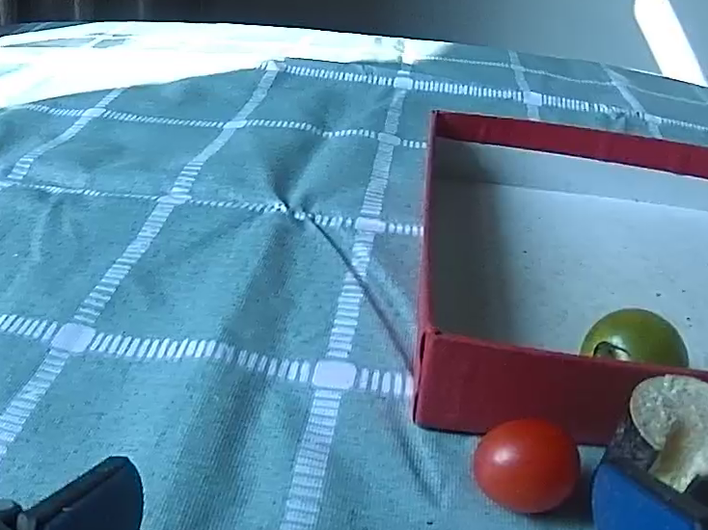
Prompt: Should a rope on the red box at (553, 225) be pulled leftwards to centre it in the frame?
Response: yes

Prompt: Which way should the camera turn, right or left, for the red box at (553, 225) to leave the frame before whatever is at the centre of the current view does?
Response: left

